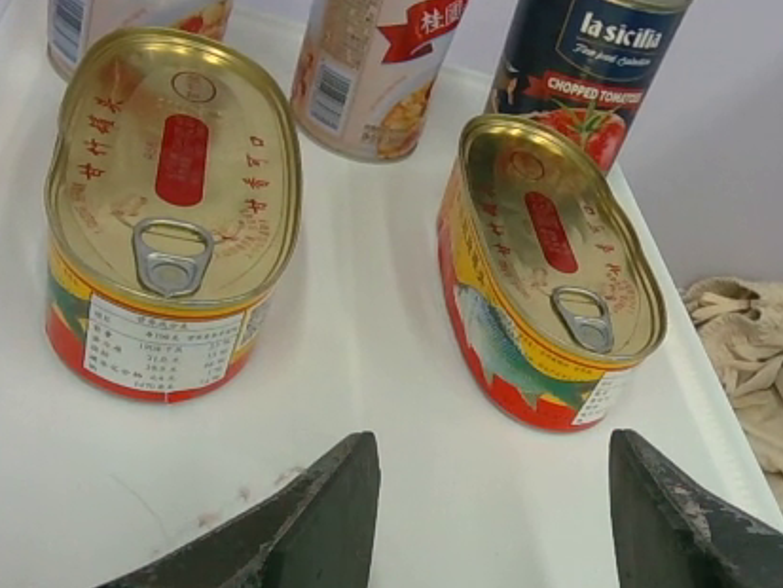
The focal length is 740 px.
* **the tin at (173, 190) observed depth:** 22 centimetres
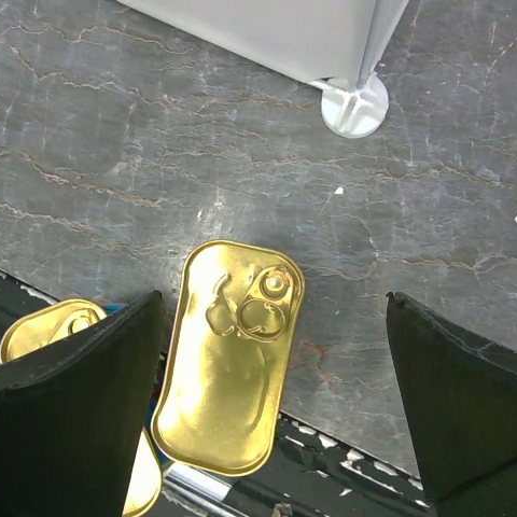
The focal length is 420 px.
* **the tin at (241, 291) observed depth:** 19 centimetres
